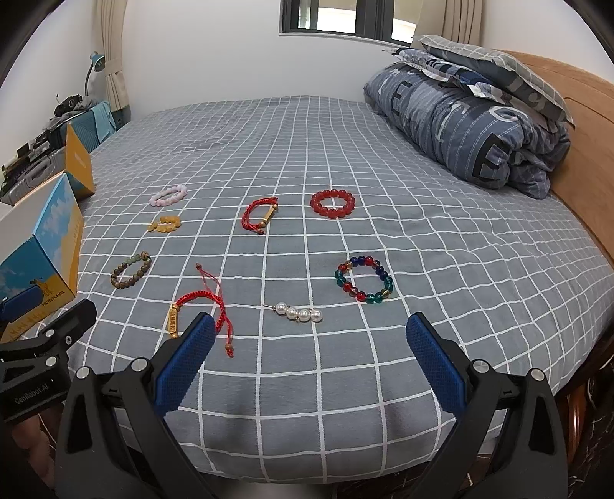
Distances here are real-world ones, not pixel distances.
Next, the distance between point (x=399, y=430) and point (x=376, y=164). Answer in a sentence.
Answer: That's roughly 54 centimetres.
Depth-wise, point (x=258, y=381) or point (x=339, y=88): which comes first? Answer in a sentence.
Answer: It looks like point (x=258, y=381) is nearer.
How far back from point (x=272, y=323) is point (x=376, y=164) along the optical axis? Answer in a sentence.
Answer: Point (x=376, y=164) is 33 centimetres farther back.
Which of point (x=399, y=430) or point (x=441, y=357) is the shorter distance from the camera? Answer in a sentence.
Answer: Point (x=441, y=357) is closest.
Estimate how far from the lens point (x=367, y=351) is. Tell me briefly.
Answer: Close to 19 centimetres.
